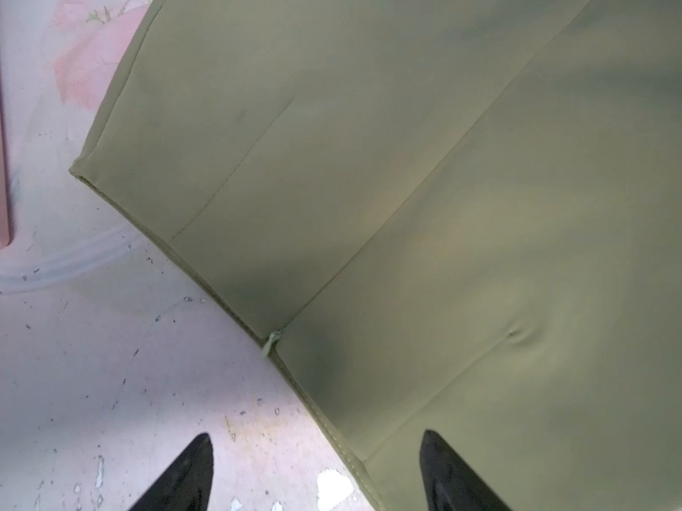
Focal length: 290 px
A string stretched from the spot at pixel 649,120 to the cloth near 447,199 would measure 0.10 m.
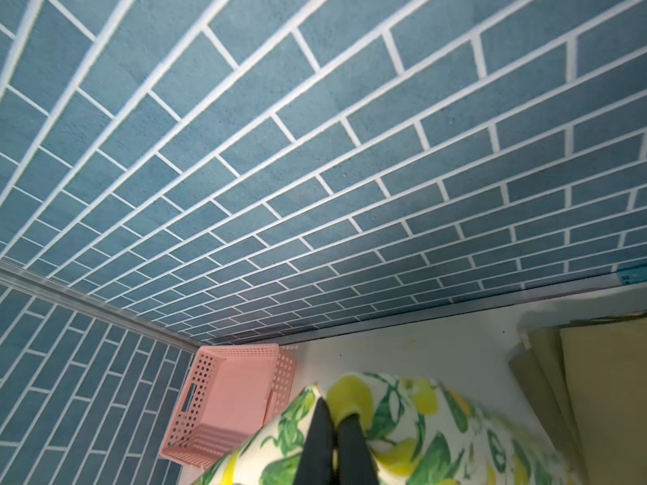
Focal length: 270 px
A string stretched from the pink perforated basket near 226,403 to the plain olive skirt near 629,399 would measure 0.80 m.
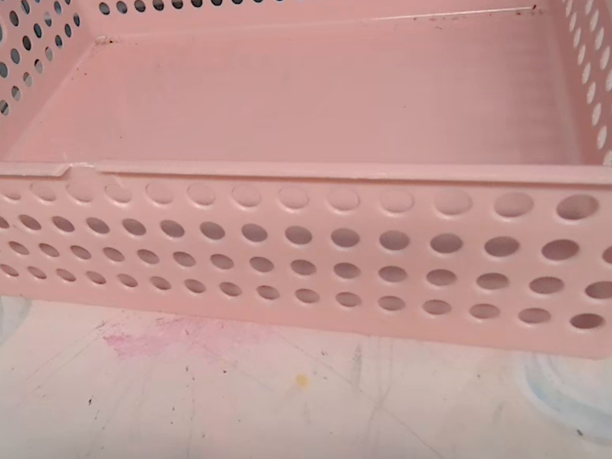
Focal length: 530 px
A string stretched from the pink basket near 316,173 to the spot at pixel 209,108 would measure 0.18 m.
